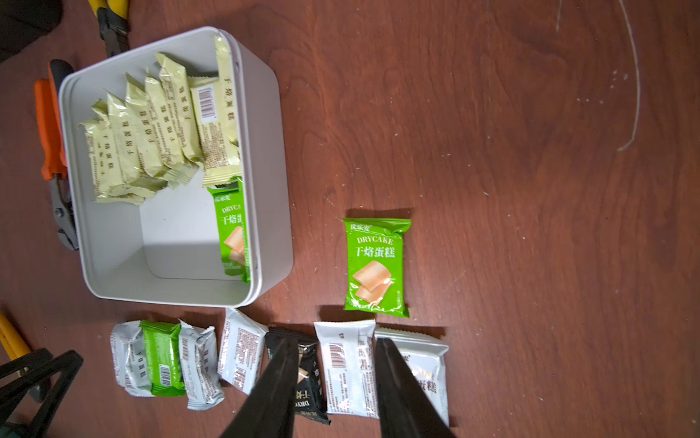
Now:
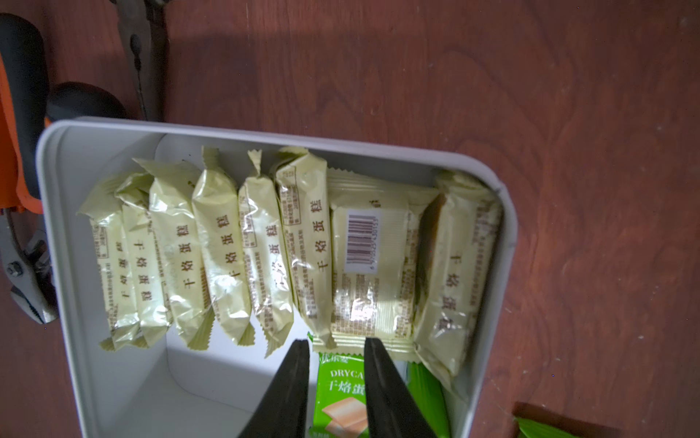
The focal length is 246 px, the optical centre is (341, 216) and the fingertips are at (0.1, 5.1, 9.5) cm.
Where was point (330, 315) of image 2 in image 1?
[201, 153]
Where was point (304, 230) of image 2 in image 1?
[177, 102]
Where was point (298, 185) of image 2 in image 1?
[171, 80]
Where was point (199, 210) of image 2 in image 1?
[130, 107]
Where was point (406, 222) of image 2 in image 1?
[223, 85]
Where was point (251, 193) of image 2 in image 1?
[152, 92]
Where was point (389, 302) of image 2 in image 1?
[228, 137]
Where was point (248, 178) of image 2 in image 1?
[146, 81]
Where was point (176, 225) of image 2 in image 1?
[122, 121]
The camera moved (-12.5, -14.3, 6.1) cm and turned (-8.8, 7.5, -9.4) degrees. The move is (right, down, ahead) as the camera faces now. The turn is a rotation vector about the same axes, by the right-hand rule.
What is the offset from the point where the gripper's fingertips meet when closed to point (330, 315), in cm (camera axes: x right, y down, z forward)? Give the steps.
Same point in image 1: (201, 153)
Lens distortion: small
Corrected for the turn = (201, 153) rotated by (8.8, -7.5, 9.4) degrees = (162, 74)
Shift in y = 74 - 315 = -241 px
Pixels from centre = 74 - 216 = -142 px
Depth = (focal length * move down - pixels from centre * move ahead) / shift = (246 * (-14.3) - (-142) * 6.1) / (-241) = (-3517.8 - (-866.2)) / (-241) = -2651.6 / (-241) = 11.0 cm
Right of the camera: about -0.5 cm
Down from the camera: about 4.1 cm
From the fingertips = (right, down, depth) - fingertips = (-0.5, 4.1, 11.0) - (0.1, 5.1, 9.5) = (-0.6, -1.0, 1.5) cm
Between the fingers? no
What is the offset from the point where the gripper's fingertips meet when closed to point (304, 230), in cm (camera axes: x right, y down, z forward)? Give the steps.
Same point in image 1: (177, 102)
Lens distortion: small
Corrected for the turn = (177, 102) rotated by (8.8, -7.5, 9.4) degrees = (134, 1)
Shift in y = 1 - 230 = -229 px
Pixels from centre = 1 - 216 = -215 px
Depth = (focal length * move down - pixels from centre * move ahead) / shift = (246 * (-14.3) - (-215) * 6.1) / (-229) = (-3517.8 - (-1311.5)) / (-229) = -2206.3 / (-229) = 9.6 cm
Right of the camera = (x - centre x) * depth / focal length = (304 - 341) * 9.6 / 246 = -1.4 cm
Down from the camera = (y - centre y) * depth / focal length = (230 - 216) * 9.6 / 246 = 0.5 cm
From the fingertips = (right, down, depth) - fingertips = (-1.4, 0.5, 9.6) - (0.1, 5.1, 9.5) = (-1.5, -4.6, 0.1) cm
Between the fingers? no
